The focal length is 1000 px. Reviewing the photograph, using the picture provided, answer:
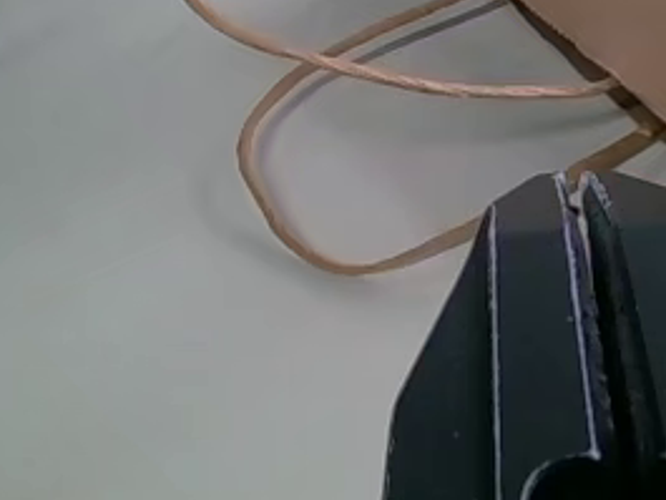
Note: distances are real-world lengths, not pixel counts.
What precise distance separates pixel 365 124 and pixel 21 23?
0.137 meters

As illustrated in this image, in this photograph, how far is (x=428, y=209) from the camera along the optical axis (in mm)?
248

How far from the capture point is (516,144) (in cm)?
25.4

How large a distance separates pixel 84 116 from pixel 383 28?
0.091 metres

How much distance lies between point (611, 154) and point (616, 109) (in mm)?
17

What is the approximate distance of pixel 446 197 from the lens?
249 mm

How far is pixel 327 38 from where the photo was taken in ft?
0.970

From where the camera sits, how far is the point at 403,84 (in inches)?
10.76

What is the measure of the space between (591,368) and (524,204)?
0.81 inches

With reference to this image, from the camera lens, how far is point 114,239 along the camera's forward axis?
0.884ft

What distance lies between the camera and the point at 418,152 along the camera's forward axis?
260mm

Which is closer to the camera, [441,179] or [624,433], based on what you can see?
[624,433]

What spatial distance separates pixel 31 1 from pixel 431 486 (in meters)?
0.316

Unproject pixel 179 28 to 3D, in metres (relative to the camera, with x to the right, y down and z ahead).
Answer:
(-0.047, -0.070, 0.315)

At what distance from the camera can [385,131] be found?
26.7cm

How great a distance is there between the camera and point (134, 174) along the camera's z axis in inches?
11.07

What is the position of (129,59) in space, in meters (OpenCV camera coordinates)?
(-0.062, -0.059, 0.311)

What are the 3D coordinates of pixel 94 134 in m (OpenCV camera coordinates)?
(-0.067, -0.034, 0.296)
